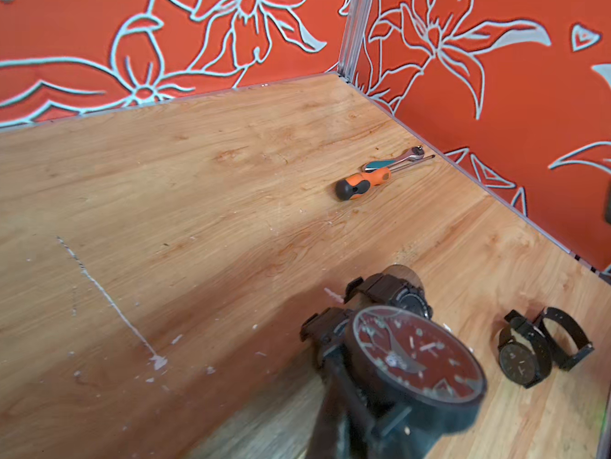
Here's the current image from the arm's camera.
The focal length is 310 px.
Point (273, 8) appears at a camera distance of 58 cm.
The 3D distance between point (40, 374) and point (273, 8) comes to 60 cm.
The distance from the camera to point (571, 110) comes out to 45 cm.
In this photo, of point (40, 374) and point (566, 210), the one closer to the camera is point (40, 374).
The range from the camera to point (155, 128) is 49 cm.
The z-distance from the camera to point (436, 20) is 57 cm.
The camera sees point (302, 176) at a depth of 48 cm.
Point (571, 110) and point (302, 176) sit about 47 cm from each other.
